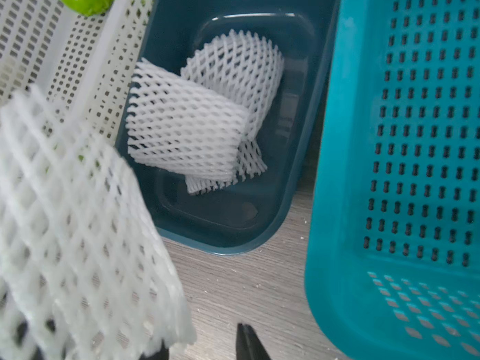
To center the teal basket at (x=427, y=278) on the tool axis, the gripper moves 160 millimeters right and 33 millimeters down.
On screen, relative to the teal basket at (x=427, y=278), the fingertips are lower.
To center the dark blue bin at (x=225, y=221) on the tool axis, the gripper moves 16 millimeters right and 34 millimeters down.
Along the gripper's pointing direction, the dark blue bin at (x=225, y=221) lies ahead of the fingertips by 143 millimeters.
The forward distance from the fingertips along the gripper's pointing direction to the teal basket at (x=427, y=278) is 67 millimeters.
